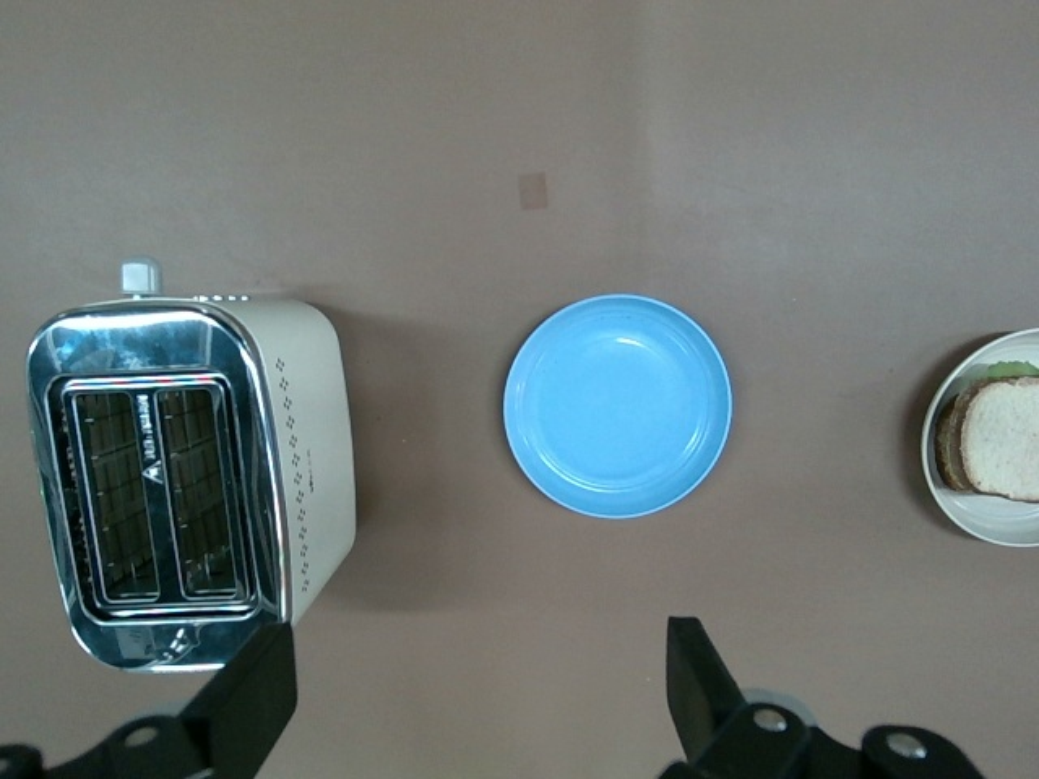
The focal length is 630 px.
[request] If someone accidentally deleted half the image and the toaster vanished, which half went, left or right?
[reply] Left
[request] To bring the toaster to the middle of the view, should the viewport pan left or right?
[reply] Left
